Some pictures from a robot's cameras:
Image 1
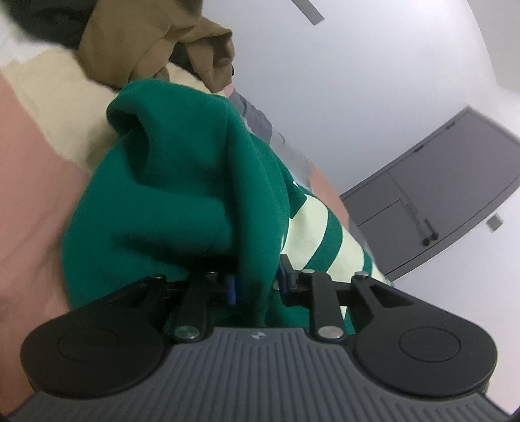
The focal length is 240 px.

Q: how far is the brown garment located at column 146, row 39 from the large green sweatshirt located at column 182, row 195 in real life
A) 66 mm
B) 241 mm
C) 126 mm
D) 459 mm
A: B)
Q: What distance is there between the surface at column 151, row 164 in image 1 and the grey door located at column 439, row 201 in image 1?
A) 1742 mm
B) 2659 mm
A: A)
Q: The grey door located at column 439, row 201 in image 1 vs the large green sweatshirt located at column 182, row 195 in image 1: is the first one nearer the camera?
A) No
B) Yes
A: A)
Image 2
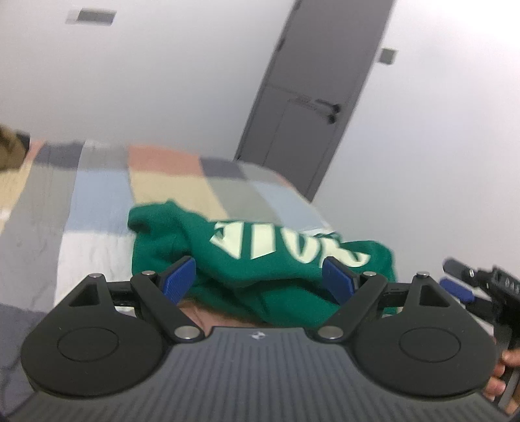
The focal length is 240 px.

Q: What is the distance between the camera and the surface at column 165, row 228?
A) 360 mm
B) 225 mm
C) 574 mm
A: A)
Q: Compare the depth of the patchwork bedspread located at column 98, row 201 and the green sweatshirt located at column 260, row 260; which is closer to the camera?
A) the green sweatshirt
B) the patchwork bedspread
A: A)
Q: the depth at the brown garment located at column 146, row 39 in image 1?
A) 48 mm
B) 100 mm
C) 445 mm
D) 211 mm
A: D)
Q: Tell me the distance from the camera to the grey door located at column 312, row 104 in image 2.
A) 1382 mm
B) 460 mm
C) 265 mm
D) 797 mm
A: A)
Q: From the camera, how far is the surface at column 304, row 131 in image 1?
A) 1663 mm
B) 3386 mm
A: A)
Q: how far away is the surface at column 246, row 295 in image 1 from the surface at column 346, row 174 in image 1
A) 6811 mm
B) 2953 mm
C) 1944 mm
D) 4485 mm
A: C)
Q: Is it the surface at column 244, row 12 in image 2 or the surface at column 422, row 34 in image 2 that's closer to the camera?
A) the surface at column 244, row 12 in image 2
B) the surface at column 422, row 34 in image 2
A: B)
